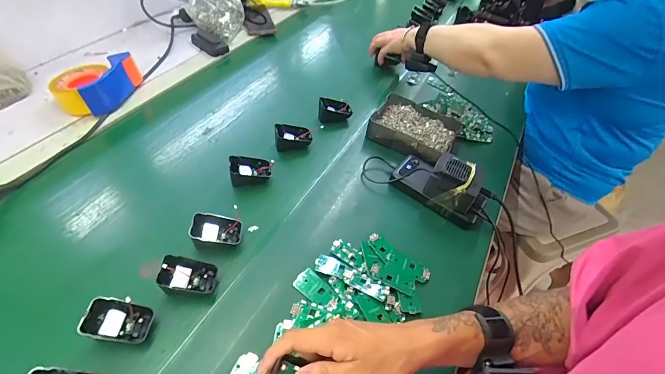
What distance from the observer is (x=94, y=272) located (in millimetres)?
629

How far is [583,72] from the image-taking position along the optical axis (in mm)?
644

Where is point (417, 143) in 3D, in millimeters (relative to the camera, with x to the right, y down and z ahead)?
(157, -80, 657)

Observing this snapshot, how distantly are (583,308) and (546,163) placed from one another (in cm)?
54.0

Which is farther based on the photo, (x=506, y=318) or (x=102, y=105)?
(x=102, y=105)

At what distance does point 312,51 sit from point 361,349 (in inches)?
34.62

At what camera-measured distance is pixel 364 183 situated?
0.63m

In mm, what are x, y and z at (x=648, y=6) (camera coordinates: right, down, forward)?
(529, -302, 597)

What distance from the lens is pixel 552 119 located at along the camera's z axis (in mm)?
724

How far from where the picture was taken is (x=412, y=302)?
48.1 centimetres

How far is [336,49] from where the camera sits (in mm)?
1022

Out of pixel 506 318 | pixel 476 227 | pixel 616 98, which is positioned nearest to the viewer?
pixel 506 318

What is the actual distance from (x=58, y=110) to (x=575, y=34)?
966 millimetres

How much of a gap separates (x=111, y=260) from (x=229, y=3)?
0.69 metres

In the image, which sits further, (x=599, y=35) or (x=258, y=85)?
(x=258, y=85)

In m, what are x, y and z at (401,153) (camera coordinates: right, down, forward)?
(0.133, -0.065, 0.688)

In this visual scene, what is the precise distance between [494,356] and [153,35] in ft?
3.29

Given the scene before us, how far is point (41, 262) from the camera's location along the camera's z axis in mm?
640

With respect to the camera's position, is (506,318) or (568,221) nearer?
(506,318)

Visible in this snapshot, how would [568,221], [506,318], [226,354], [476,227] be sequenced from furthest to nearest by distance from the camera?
[568,221] > [476,227] > [226,354] > [506,318]

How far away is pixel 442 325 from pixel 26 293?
69.4 cm

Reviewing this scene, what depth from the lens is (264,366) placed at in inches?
12.59

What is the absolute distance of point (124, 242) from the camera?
0.68 metres
